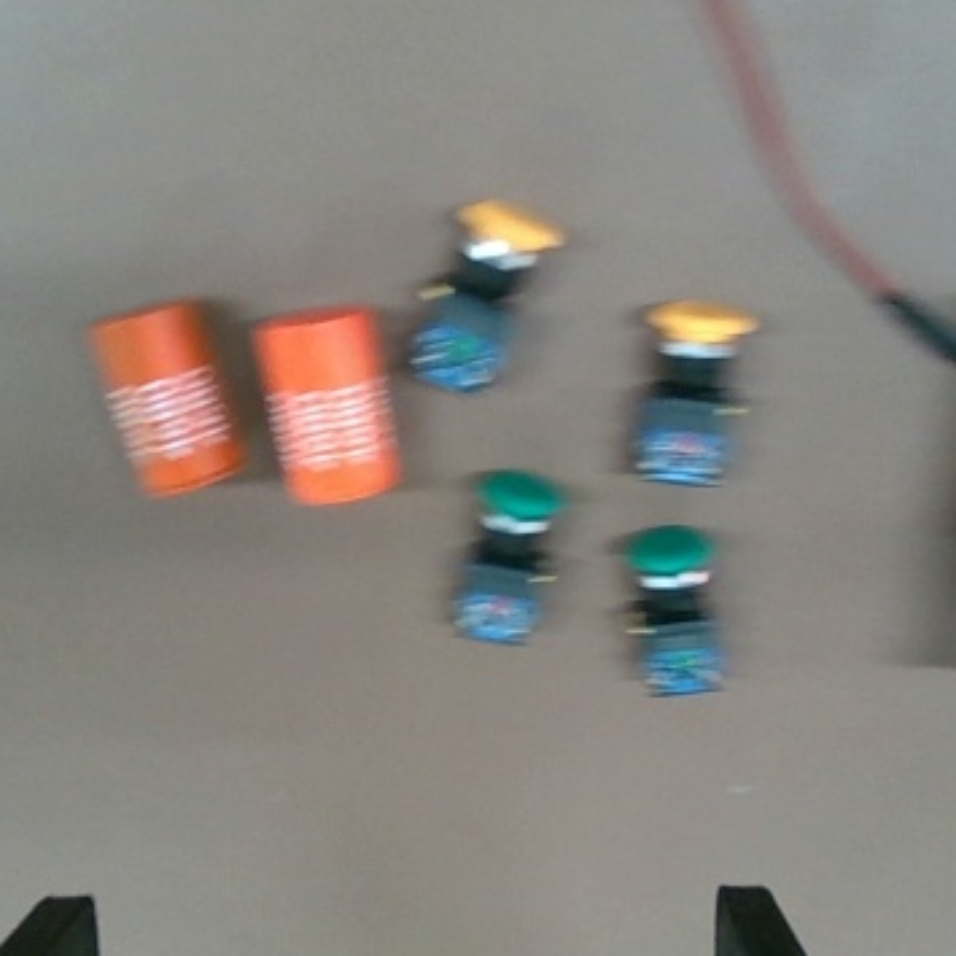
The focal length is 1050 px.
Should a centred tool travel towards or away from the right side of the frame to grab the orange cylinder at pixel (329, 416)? Away from.
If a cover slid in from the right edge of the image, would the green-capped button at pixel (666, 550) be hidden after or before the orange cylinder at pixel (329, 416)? Before.
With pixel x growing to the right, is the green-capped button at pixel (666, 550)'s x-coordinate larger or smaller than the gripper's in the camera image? Larger.
